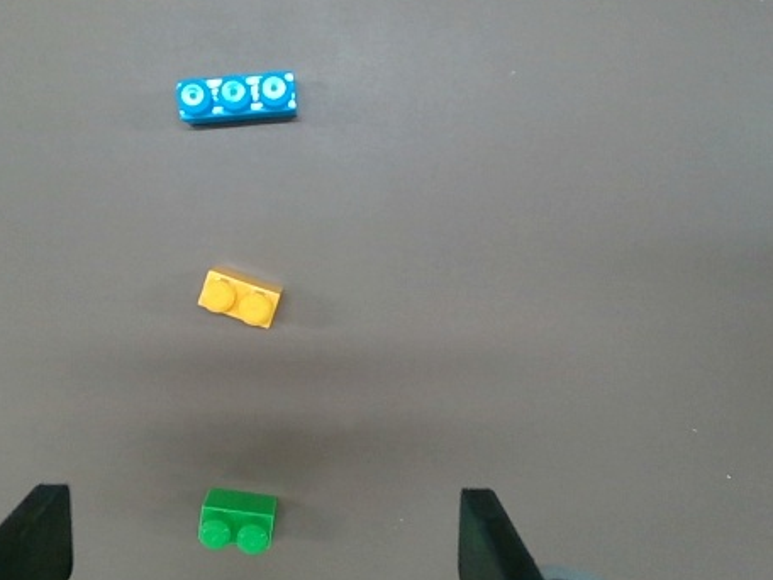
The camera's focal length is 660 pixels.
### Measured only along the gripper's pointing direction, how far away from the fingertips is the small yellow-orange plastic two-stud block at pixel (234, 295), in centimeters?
37.2 cm

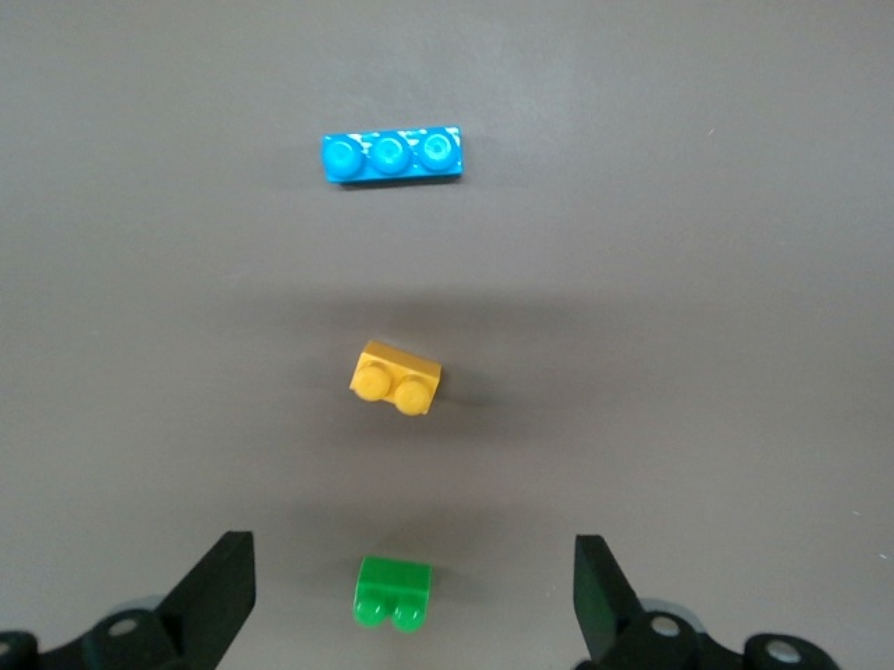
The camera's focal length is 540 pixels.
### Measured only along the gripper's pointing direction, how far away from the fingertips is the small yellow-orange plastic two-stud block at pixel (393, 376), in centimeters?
25.0 cm

